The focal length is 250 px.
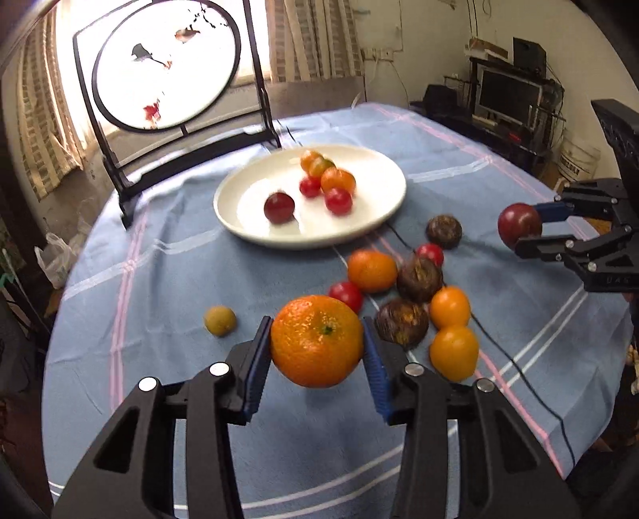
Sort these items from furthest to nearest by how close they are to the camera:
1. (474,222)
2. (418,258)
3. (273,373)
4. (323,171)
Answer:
1. (323,171)
2. (474,222)
3. (418,258)
4. (273,373)

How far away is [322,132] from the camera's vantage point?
54.4cm

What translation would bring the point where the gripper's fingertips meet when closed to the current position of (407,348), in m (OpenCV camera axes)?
(0.067, 0.028, 0.033)

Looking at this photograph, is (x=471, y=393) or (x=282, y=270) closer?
(x=471, y=393)

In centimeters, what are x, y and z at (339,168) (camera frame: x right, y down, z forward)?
(3.0, -12.1, 29.9)

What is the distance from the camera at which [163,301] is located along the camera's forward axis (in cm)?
22.8

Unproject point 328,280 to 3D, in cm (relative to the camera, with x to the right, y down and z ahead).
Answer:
(1.2, 1.7, 23.4)

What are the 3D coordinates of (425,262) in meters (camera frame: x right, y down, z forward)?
(0.094, -0.001, 0.197)

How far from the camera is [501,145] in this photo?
0.744m

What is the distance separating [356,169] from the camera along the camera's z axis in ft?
1.200

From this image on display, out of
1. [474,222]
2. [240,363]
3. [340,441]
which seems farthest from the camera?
[474,222]

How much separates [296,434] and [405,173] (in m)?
0.387

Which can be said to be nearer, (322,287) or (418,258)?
(418,258)

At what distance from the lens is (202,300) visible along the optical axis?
22.8 centimetres

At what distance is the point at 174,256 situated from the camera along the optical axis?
11.04 inches

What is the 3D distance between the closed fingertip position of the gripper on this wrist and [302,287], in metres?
0.101

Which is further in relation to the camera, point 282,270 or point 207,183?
point 207,183

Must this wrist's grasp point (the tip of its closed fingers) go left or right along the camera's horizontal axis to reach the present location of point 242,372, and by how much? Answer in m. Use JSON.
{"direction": "left", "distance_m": 0.025}

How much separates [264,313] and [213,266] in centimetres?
9.6

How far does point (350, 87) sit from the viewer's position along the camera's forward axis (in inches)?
40.23

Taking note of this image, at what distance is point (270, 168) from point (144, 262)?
0.247 meters

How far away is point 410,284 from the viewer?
0.638 ft

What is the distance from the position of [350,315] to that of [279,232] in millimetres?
194

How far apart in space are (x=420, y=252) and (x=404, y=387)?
171 mm

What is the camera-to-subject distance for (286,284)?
234 mm

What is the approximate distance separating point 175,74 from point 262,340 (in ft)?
1.609

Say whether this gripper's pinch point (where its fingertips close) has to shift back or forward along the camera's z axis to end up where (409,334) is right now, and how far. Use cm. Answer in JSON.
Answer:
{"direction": "forward", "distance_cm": 3.3}
